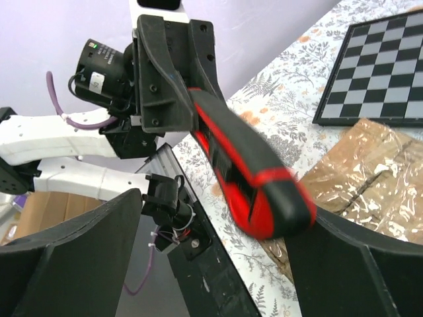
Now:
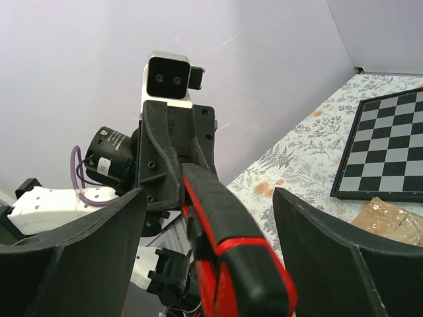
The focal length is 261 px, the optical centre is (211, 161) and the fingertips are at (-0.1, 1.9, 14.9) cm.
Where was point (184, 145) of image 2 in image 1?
[183, 65]
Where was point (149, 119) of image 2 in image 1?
[147, 38]
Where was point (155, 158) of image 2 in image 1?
[157, 81]
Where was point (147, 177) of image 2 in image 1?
[150, 101]
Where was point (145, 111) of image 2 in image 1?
[140, 28]
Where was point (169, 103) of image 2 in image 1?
[165, 17]
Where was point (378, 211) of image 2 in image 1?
[365, 130]
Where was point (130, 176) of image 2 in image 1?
[125, 93]
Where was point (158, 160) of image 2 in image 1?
[161, 83]
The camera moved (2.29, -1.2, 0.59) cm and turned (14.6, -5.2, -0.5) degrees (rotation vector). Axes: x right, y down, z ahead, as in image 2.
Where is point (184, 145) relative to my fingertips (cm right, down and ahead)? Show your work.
In image 1: (183, 65)
Lens distortion: small
Without the rotation = (183, 65) rotated by (-14.6, 5.2, 0.5) degrees = (208, 136)
Disparity in x = 208 - 184 = 24 px
Pixels from centre = 208 - 211 = -3 px
Depth = (focal length * move right - pixels from centre * move ahead) / disparity = (261 * 2.29 - (-3) * 0.59) / 24 = (597.69 - (-1.77)) / 24 = 599.46 / 24 = 25.0 cm
Right of the camera = (x - centre x) * depth / focal length = (184 - 211) * 25.0 / 261 = -2.6 cm
Down from the camera = (y - centre y) * depth / focal length = (145 - 161) * 25.0 / 261 = -1.5 cm
Offset = (right, down, depth) - fingertips = (-2.6, -1.5, 25.0) - (-0.1, 1.9, 14.9) = (-2.5, -3.4, 10.1) cm
Would closing now pinch that exact spot? no
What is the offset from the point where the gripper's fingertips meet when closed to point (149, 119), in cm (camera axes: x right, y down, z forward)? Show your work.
In image 1: (147, 38)
Lens distortion: small
Without the rotation = (147, 38) rotated by (-14.6, 5.2, 0.5) degrees = (176, 113)
Disparity in x = 176 - 149 = 27 px
Pixels from centre = 176 - 211 = -35 px
Depth = (focal length * move right - pixels from centre * move ahead) / disparity = (261 * 2.29 - (-35) * 0.59) / 27 = (597.69 - (-20.65)) / 27 = 618.34 / 27 = 22.9 cm
Right of the camera = (x - centre x) * depth / focal length = (149 - 211) * 22.9 / 261 = -5.4 cm
Down from the camera = (y - centre y) * depth / focal length = (119 - 161) * 22.9 / 261 = -3.7 cm
Offset = (right, down, depth) - fingertips = (-5.4, -3.7, 22.9) - (-0.1, 1.9, 14.9) = (-5.3, -5.6, 8.0) cm
Would closing now pinch that exact spot? no
